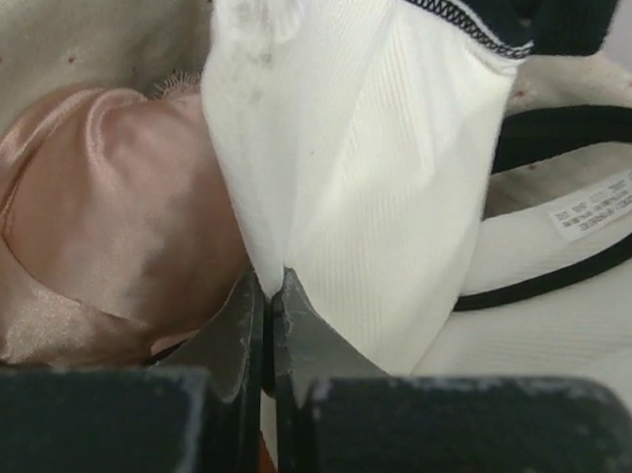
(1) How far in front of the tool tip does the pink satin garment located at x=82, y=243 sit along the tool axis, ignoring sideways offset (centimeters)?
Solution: 1.4 centimeters forward.
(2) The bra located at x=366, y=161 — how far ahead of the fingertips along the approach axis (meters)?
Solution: Roughly 0.026 meters ahead of the tips.
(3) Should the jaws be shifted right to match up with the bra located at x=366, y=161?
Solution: yes
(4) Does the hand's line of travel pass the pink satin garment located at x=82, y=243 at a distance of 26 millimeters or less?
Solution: no
